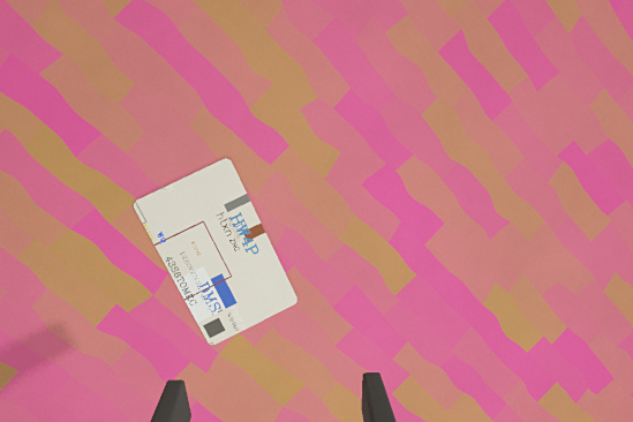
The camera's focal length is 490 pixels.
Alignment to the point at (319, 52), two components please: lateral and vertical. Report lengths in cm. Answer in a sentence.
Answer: In the plane normal to the approach direction, the tool must move to align with the point at (319, 52) by 2 centimetres to the right and 7 centimetres up.
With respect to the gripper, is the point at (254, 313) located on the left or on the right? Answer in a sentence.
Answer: Aligning the TCP with the point at (254, 313) requires a shift to the left.
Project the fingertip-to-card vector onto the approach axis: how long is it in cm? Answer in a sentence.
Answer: Along the gripper's pointing direction, the card lies ahead of the fingertips by 12 centimetres.
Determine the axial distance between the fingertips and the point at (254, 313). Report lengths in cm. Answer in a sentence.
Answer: Measured along the approach axis, the fingertips are short of the point at (254, 313) by 12 centimetres.
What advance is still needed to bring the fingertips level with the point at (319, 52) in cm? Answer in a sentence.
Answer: The along-axis distance from the fingertips to the point at (319, 52) works out to 17 centimetres.
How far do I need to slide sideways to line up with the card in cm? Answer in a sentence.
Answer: The lateral shift required before the jaws line up with the card is 3 centimetres to the left.
